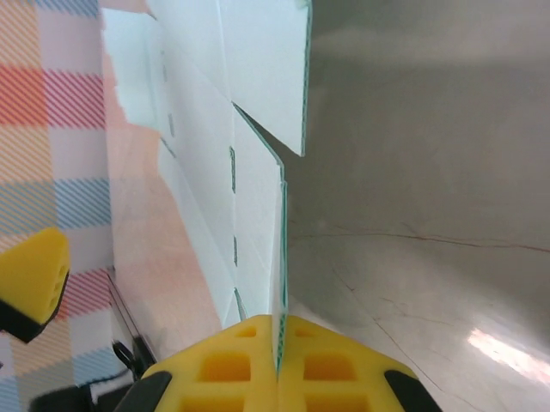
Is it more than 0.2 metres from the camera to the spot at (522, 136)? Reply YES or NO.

NO.

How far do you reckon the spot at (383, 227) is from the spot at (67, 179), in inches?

roughly 23.3 inches

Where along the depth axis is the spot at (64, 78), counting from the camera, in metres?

The depth is 0.534 metres.

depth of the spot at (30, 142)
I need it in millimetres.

Estimated at 527 millimetres.

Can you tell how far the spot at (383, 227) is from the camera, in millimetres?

The spot at (383, 227) sits about 123 millimetres away.

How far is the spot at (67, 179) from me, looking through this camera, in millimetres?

That's 568 millimetres.

